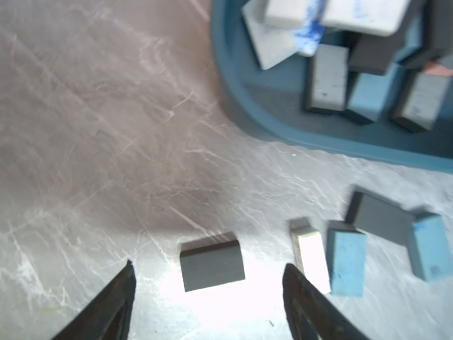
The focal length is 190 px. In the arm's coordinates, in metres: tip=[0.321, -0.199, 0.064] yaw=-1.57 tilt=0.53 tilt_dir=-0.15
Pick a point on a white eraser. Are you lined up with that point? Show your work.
White eraser: pixel (372, 17)
Spot straight below the gripper: (205, 241)
Gap right in the image ≈ 0.102 m
Gap up in the image ≈ 0.138 m
Image right, in the arm's axes = (cos(yaw), sin(yaw)) = (cos(-1.57), sin(-1.57)) = (0.001, -1.000)
Image up, in the arm's axes = (-sin(yaw), cos(yaw)) = (1.000, 0.001)
Move = gap right × image right + gap up × image up = 0.102 × (0.001, -1.000) + 0.138 × (1.000, 0.001) = (0.138, -0.102) m
Target = tip + move = (0.321, -0.199) + (0.138, -0.102) = (0.459, -0.301) m
Length of the move = √(0.138² + (-0.102)²) = 0.172 m
Lined up (within 0.02 m)? 0.172 ≥ 0.02, so no
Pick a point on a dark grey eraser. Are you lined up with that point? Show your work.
Dark grey eraser: pixel (211, 265)
Spot straight below the gripper: (205, 241)
Gap right in the image ≈ 0.004 m
Gap up in the image ≈ -0.014 m
Image right, in the arm's axes = (cos(yaw), sin(yaw)) = (cos(-1.57), sin(-1.57)) = (0.001, -1.000)
Image up, in the arm's axes = (-sin(yaw), cos(yaw)) = (1.000, 0.001)
Move = gap right × image right + gap up × image up = 0.004 × (0.001, -1.000) + (-0.014) × (1.000, 0.001) = (-0.014, -0.004) m
Target = tip + move = (0.321, -0.199) + (-0.014, -0.004) = (0.307, -0.203) m
Length of the move = √((-0.014)² + (-0.004)²) = 0.015 m
Lined up (within 0.02 m)? 0.015 < 0.02, so yes
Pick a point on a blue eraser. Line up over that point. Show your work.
Blue eraser: pixel (430, 257)
Spot straight below the gripper: (205, 241)
Gap right in the image ≈ 0.170 m
Gap up in the image ≈ -0.012 m
Image right, in the arm's axes = (cos(yaw), sin(yaw)) = (cos(-1.57), sin(-1.57)) = (0.001, -1.000)
Image up, in the arm's axes = (-sin(yaw), cos(yaw)) = (1.000, 0.001)
Move = gap right × image right + gap up × image up = 0.170 × (0.001, -1.000) + (-0.012) × (1.000, 0.001) = (-0.012, -0.170) m
Target = tip + move = (0.321, -0.199) + (-0.012, -0.170) = (0.309, -0.369) m
Length of the move = √((-0.012)² + (-0.170)²) = 0.170 m
Lined up already (within 0.02 m)? 0.170 ≥ 0.02, so no
